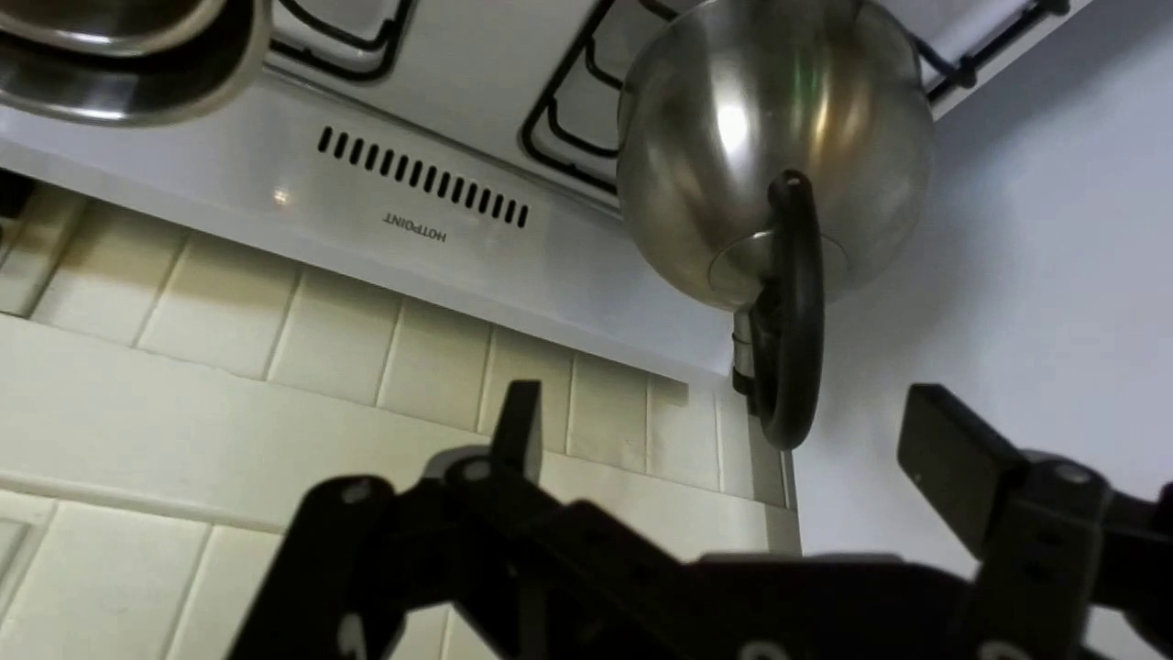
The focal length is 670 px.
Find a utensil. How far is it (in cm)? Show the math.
Position in the image: (775, 120)
Opposite edges: (627, 224), (913, 224)
Apparent size = 913 − 627 = 286 px
True size ≈ 15.9 cm
Depth = focal length × true size / apparent size = 670 × 15.9 / 286 = 37.2 cm
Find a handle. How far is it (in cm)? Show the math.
Position in the image: (788, 305)
Opposite edges: (787, 170), (787, 449)
Apparent size = 449 − 170 = 279 px
True size ≈ 13.8 cm
Depth = focal length × true size / apparent size = 670 × 13.8 / 279 = 33.1 cm
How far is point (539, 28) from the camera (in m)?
0.427
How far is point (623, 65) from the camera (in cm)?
44.6
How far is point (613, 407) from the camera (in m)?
0.621
